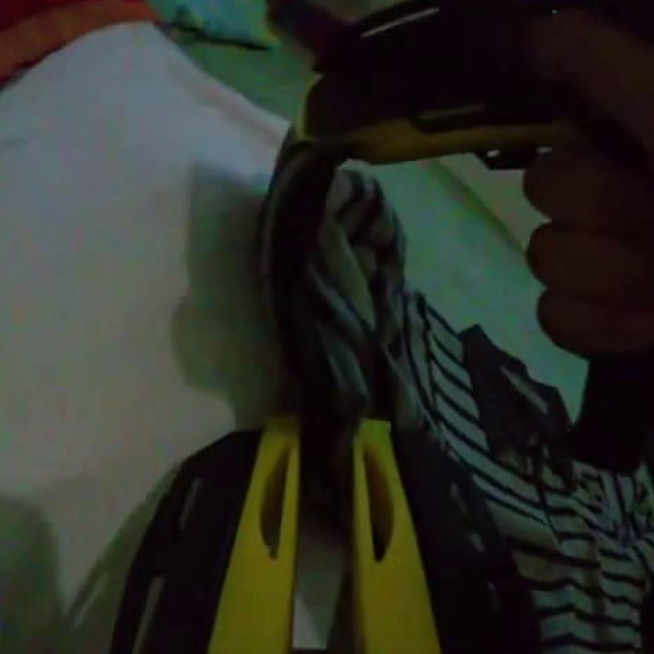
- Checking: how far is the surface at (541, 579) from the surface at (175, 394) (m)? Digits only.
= 0.515
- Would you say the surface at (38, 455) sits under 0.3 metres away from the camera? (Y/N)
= Y
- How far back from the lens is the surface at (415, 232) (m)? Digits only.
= 0.841
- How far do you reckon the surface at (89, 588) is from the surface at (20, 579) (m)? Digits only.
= 0.029
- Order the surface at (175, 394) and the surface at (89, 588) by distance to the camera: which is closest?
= surface at (89, 588)
